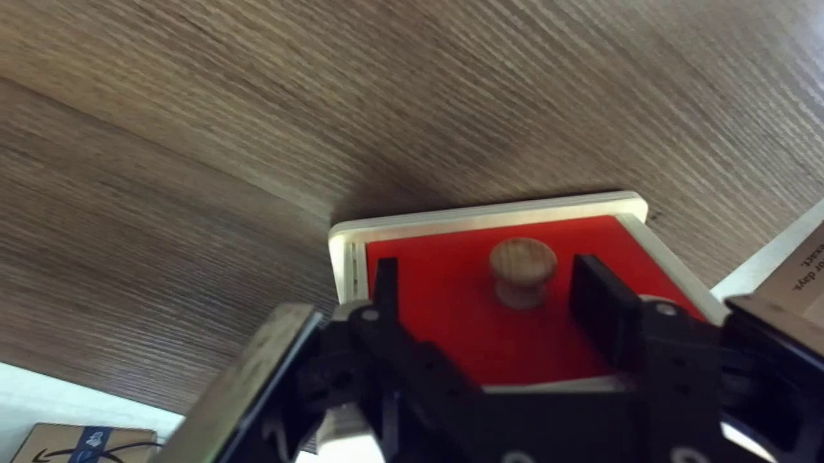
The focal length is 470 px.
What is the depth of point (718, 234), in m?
0.247
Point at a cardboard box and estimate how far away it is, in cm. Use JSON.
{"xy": [61, 438], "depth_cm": 105.5}
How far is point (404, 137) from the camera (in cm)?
20.5
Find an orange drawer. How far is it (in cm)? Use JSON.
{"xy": [463, 314], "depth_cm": 17.0}
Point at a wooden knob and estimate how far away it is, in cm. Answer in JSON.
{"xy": [523, 261], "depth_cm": 17.2}
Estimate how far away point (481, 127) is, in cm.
20.5
